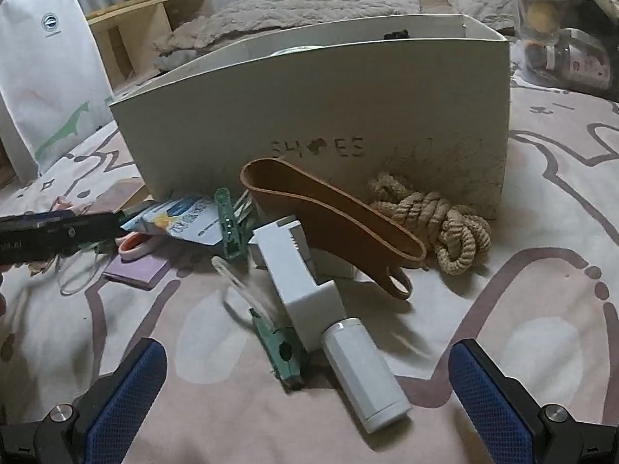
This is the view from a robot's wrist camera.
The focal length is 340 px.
If the image were flipped so that up becomes down, which side of the white cylindrical tube would the green clip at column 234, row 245 be on, left or right? -> Left
If the photo were cut along a vertical line running between the green clip and the white cylindrical tube, which piece would hold the green clip, the left or right one? -> Left
